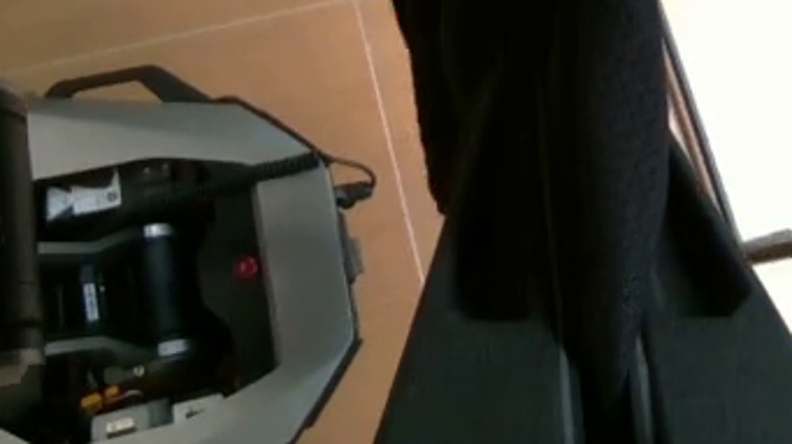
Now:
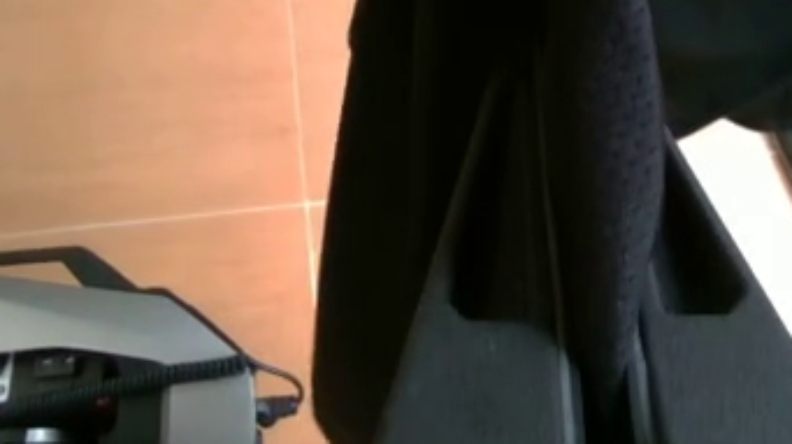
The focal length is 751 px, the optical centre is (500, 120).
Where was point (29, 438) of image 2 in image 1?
[146, 233]
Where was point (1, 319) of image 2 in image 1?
[97, 138]
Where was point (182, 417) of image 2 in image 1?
[271, 208]
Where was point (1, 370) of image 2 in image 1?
[110, 180]
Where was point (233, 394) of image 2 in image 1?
[313, 184]
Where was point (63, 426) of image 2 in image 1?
[173, 221]
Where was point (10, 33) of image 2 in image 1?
out of view
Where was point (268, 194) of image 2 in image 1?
out of view
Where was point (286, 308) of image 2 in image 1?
[351, 99]
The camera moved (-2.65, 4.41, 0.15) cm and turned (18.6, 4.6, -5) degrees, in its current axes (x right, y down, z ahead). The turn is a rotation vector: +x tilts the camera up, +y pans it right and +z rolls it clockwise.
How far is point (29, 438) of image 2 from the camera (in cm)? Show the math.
In image 1: (146, 233)
Lens distortion: small
With the camera's turn undone = (146, 233) rotated by (-18.6, -4.6, 5) degrees = (4, 476)
Parallax in y = 476 - 438 = 38 px
Pixels from centre = 476 - 120 = 356 px
Depth = (focal length * move down - pixels from centre * move ahead) / parallax = (751 * 4.41 - 356 * 0.15) / 38 = (3311.91 - 53.4) / 38 = 3258.51 / 38 = 85.8 cm
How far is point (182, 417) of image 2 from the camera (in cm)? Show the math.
In image 1: (271, 208)
Lens distortion: small
With the camera's turn undone = (271, 208) rotated by (-18.6, -4.6, 5) degrees = (158, 455)
Parallax in y = 455 - 417 = 38 px
Pixels from centre = 455 - 120 = 335 px
Depth = (focal length * move down - pixels from centre * move ahead) / parallax = (751 * 4.41 - 335 * 0.15) / 38 = (3311.91 - 50.25) / 38 = 3261.66 / 38 = 85.8 cm
